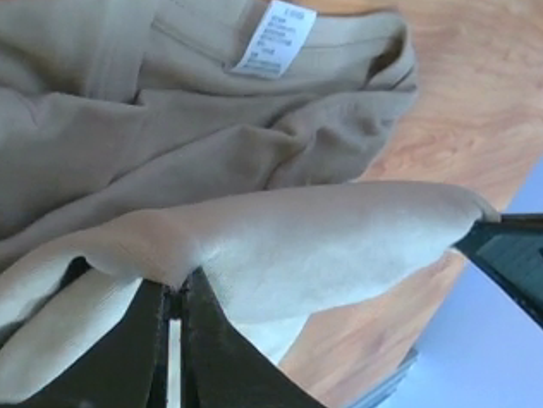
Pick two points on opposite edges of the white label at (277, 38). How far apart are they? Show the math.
Real span ≈ 2.8 cm
Opposite edges: (256, 74), (297, 6)
Span in the image = √((297 − 256)² + (74 − 6)²) = 79 px
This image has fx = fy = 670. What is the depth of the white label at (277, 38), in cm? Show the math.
Distance from the camera = focal length × real span / span in the image = 670 × 2.8 / 79 = 23.7 cm
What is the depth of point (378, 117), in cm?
32.6
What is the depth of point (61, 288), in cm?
18.3
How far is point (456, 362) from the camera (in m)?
0.890
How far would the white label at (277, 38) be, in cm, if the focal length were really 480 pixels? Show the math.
Distance from the camera = focal length × real span / span in the image = 480 × 2.8 / 79 = 17.0 cm
